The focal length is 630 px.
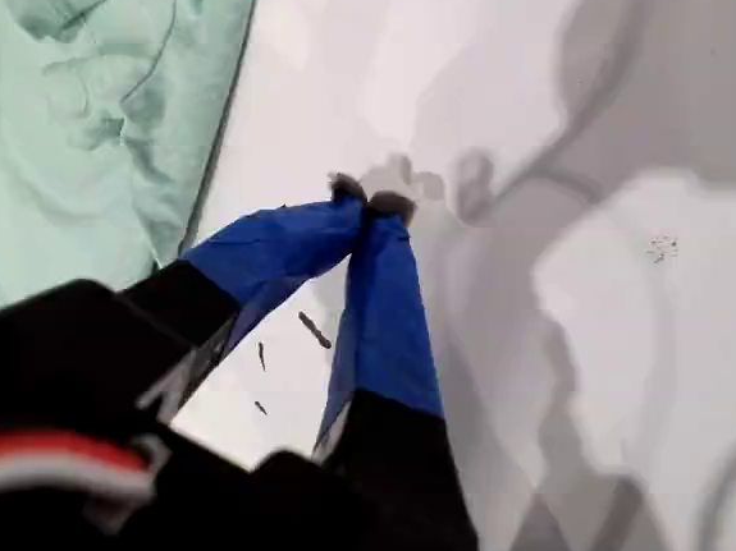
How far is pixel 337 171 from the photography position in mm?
184

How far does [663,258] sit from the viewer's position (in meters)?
0.14

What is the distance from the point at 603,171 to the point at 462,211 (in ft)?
0.12

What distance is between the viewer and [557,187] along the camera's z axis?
151mm

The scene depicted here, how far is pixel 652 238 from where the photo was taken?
142mm

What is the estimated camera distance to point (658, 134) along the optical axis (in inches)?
5.42

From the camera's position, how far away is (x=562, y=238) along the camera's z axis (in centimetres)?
15.3

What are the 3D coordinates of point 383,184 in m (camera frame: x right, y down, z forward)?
(0.004, -0.026, 0.176)

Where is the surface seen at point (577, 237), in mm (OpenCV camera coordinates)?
(50, -9, 151)

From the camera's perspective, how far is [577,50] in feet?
0.47

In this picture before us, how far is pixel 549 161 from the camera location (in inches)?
5.95

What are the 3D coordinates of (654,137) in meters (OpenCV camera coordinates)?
(0.062, -0.030, 0.138)

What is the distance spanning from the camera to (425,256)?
0.17 metres
